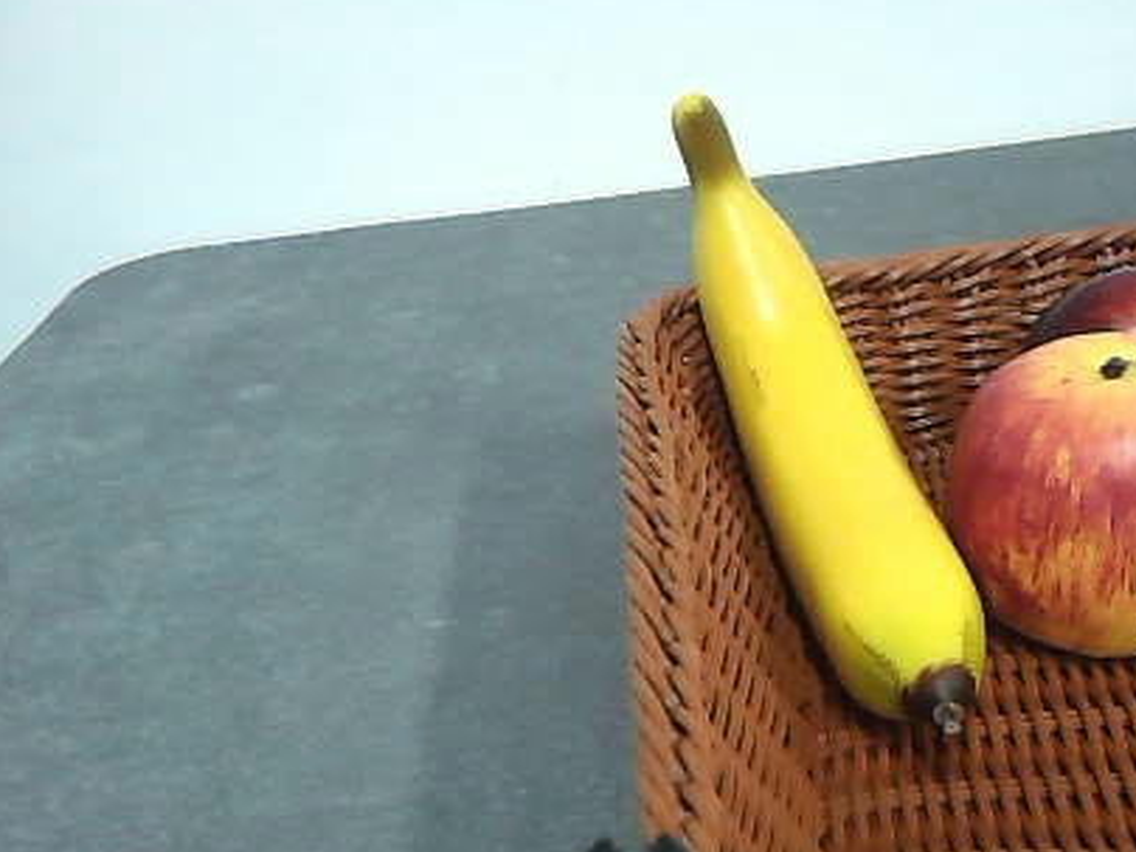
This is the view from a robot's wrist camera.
- The long yellow banana never gets reached by a sideways scan starting at the image centre if the scan goes which way, left or right?
- Left.
- If a robot misplaced the long yellow banana onto the red-orange apple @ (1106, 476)'s location, which direction in the image fixes it, left or right?
- Left.
- If this photo were printed as a transparency, would the red-orange apple appear on the left or right when viewed face-up?
- Right.
